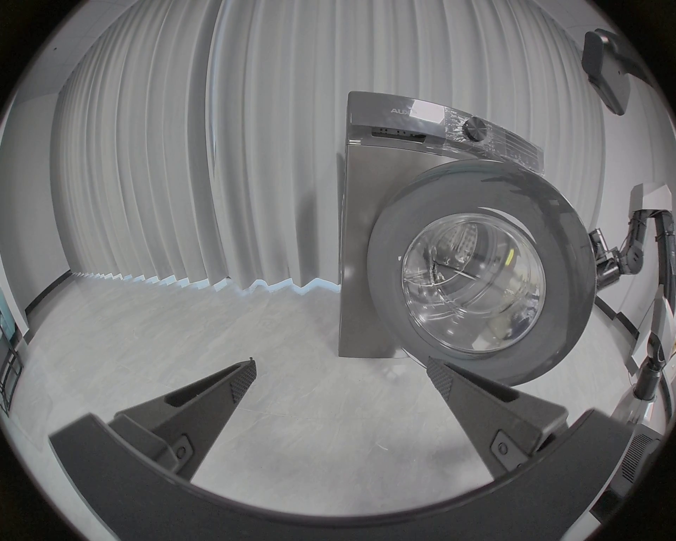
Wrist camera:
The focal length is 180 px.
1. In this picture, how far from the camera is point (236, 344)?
72.5 cm
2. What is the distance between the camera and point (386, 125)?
31.1 cm
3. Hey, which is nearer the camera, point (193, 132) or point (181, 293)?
Point (193, 132)
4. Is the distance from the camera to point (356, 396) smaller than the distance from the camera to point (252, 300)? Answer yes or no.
Yes
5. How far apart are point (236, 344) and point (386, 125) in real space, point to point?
93.9 cm
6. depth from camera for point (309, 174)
85.5 cm
